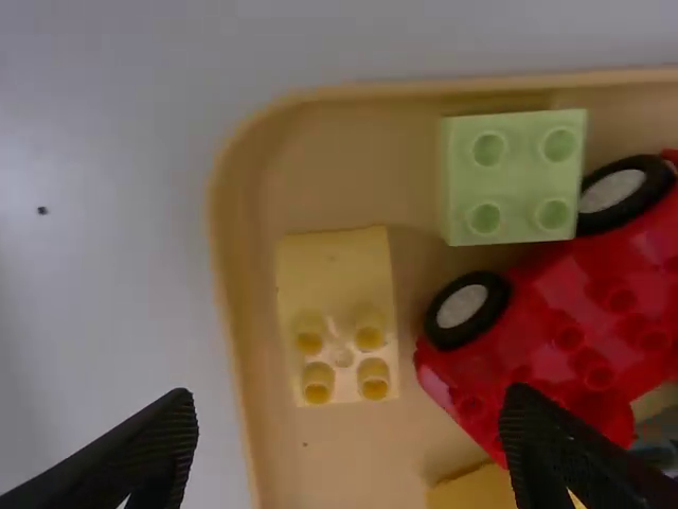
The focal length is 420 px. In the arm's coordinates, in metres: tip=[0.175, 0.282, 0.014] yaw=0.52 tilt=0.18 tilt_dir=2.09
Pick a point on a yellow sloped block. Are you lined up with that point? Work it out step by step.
Yellow sloped block: pixel (339, 316)
Where the gripper would land: (349, 365)
Offset right in the picture ≈ -0.003 m
Offset up in the picture ≈ 0.015 m
Picture right, in the arm's axes = (cos(yaw), sin(yaw)) = (cos(0.52), sin(0.52)) = (0.868, 0.497)
Picture up, in the arm's axes = (-sin(yaw), cos(yaw)) = (-0.497, 0.868)
Move = offset right × picture right + offset up × picture up = -0.003 × (0.868, 0.497) + 0.015 × (-0.497, 0.868) = (-0.010, 0.012) m
New position = tip + move = (0.175, 0.282) + (-0.010, 0.012) = (0.165, 0.294) m
Length of the move = √((-0.010)² + 0.012²) = 0.016 m
Lined up (within 0.02 m)? 0.016 < 0.02, so yes
